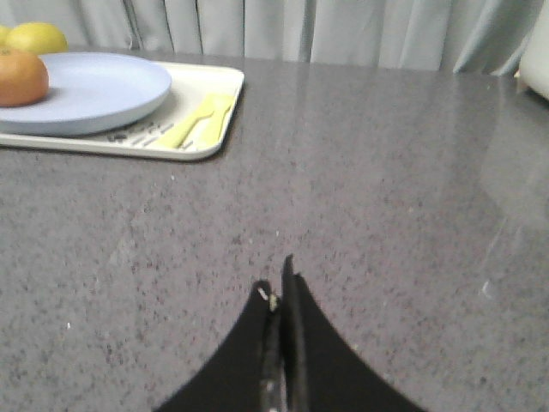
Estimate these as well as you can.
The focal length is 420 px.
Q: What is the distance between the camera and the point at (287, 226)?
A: Approx. 13.1 inches
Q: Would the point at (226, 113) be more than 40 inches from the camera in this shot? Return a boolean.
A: False
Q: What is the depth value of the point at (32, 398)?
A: Approx. 8.2 inches
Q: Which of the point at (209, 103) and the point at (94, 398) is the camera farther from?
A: The point at (209, 103)
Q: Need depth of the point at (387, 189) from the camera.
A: Approx. 15.3 inches
